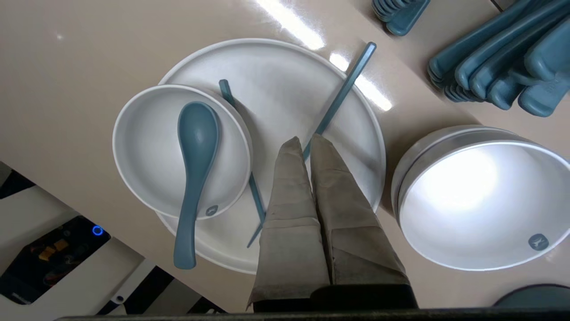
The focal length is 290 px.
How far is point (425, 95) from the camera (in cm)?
26.1
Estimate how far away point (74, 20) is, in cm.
27.0
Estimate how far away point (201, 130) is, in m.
0.26
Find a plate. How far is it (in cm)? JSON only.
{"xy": [285, 76], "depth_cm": 26.1}
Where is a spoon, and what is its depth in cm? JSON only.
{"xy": [196, 147], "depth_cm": 26.3}
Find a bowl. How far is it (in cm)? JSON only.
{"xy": [142, 147], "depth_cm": 26.0}
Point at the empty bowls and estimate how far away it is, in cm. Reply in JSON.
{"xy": [467, 201], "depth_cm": 24.5}
